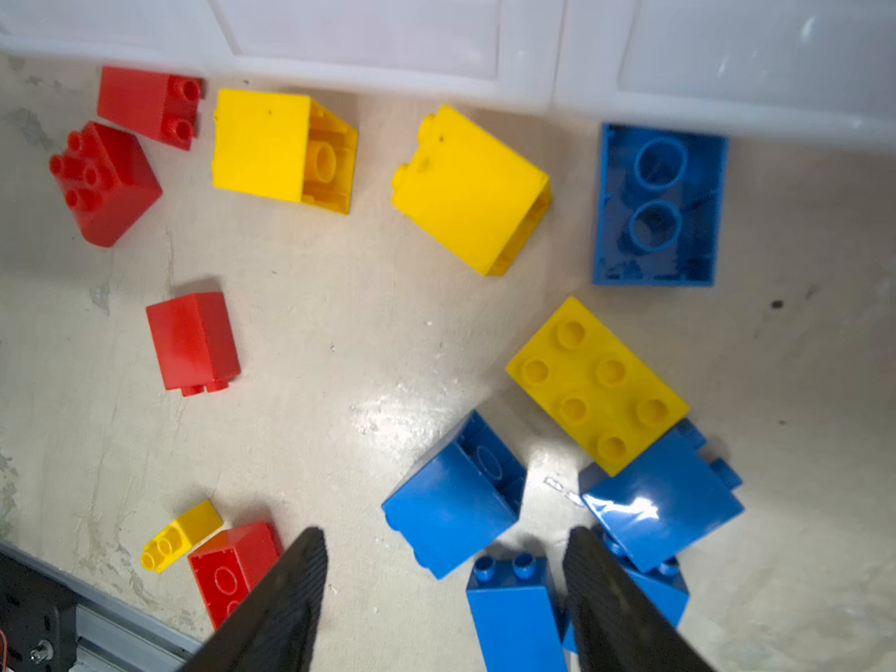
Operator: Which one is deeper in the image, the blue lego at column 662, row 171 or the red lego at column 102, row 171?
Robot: the red lego
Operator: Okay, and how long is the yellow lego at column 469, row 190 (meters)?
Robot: 0.047 meters
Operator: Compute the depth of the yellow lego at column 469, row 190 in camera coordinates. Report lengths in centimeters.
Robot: 11.5 centimeters
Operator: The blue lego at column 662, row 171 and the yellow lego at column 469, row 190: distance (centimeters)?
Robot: 5.8 centimeters
